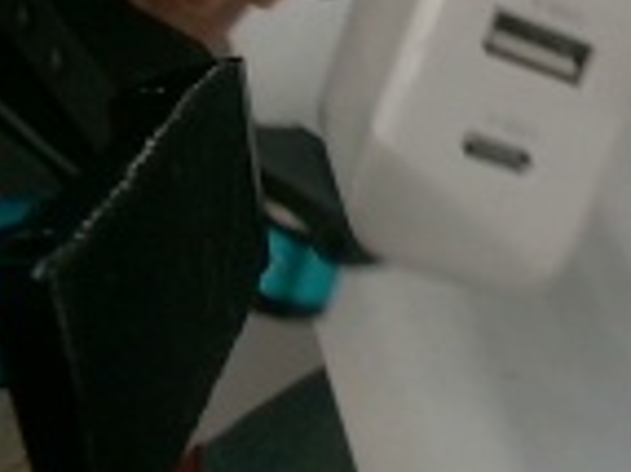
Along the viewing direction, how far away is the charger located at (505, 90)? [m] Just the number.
0.129
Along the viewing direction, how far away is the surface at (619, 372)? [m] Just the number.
0.210
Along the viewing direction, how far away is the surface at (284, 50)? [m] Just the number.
0.386
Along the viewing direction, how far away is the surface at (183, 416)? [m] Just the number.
0.099
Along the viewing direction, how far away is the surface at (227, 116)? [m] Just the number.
0.113
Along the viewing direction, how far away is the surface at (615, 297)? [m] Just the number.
0.222
